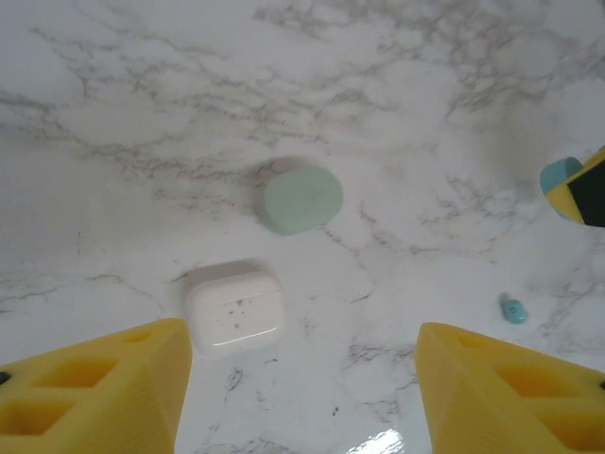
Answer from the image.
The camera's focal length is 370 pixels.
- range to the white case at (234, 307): 21.9 cm
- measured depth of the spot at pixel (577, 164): 32.4 cm
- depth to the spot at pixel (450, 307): 30.3 cm
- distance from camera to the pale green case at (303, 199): 24.8 cm
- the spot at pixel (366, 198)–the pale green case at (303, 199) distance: 7.1 cm
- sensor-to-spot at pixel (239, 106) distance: 27.4 cm
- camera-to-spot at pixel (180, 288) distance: 22.8 cm
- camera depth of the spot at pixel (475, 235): 33.3 cm
